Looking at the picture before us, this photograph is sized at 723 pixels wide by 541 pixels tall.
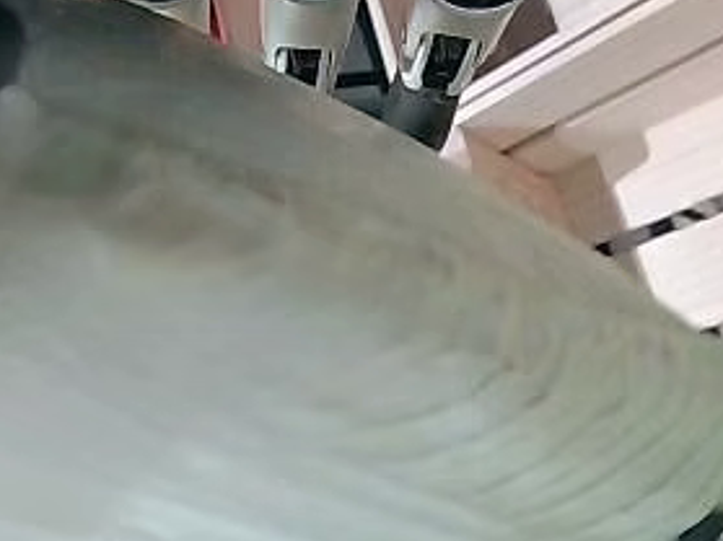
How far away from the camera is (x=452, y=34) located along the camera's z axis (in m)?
0.132

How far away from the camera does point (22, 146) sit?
74 mm

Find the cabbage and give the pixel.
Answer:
(366,407)

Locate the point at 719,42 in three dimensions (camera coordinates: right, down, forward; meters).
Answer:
(0.193, -0.122, 0.514)

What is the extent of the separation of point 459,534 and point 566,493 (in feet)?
0.088

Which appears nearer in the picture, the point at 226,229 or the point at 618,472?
the point at 226,229

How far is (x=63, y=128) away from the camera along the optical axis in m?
0.076

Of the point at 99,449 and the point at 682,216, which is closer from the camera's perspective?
the point at 99,449

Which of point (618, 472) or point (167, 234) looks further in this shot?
point (618, 472)

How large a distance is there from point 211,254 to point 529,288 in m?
0.076

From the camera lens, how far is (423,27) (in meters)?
0.134

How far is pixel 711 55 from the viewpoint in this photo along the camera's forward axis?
1.722 feet

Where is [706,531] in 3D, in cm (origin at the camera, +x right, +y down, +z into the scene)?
(7.8, 6.1, 19.6)

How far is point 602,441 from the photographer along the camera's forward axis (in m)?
0.168

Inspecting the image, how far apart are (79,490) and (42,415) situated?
0.037 ft

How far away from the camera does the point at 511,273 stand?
0.144 m

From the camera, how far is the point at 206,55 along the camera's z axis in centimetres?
9.7

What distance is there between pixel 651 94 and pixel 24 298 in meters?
0.525
